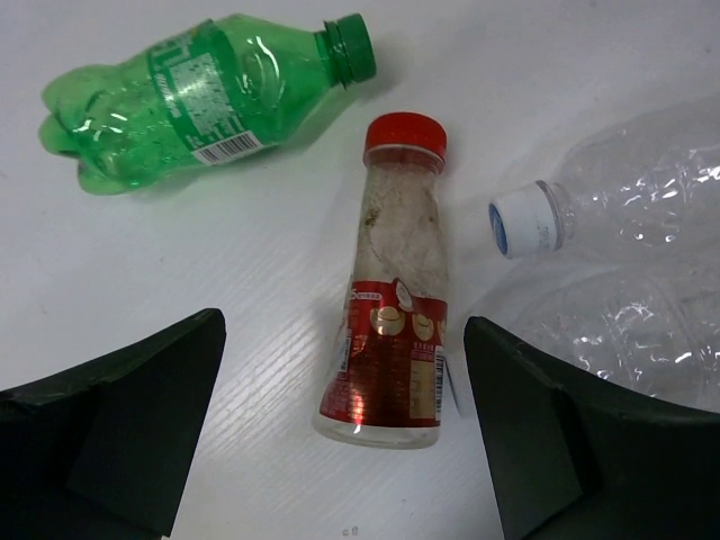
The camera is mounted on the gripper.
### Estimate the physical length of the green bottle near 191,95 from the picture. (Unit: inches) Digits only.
6.2

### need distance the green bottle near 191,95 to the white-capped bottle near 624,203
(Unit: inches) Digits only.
7.6

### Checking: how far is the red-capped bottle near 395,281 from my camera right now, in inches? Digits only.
7.1

